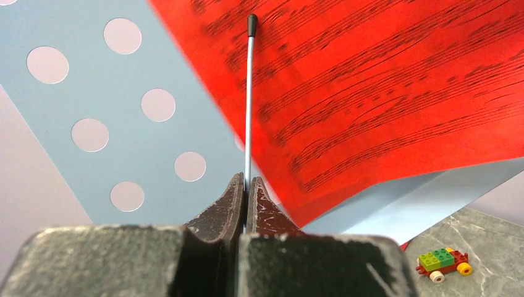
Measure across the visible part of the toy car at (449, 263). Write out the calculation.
Real size ≈ 11.3 cm
Edges: (418, 272), (468, 258)
Size in pixels = √((468 − 418)² + (272 − 258)²) = 52 px
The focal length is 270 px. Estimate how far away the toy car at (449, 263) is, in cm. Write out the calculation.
Distance from the camera = focal length × real size ÷ size in pixels = 270 × 11.3 ÷ 52 = 58.7 cm
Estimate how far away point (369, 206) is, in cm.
21.6
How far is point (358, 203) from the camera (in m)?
0.213
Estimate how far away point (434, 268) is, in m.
0.603
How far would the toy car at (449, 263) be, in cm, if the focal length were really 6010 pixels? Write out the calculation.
Distance from the camera = focal length × real size ÷ size in pixels = 6010 × 11.3 ÷ 52 = 1306.0 cm
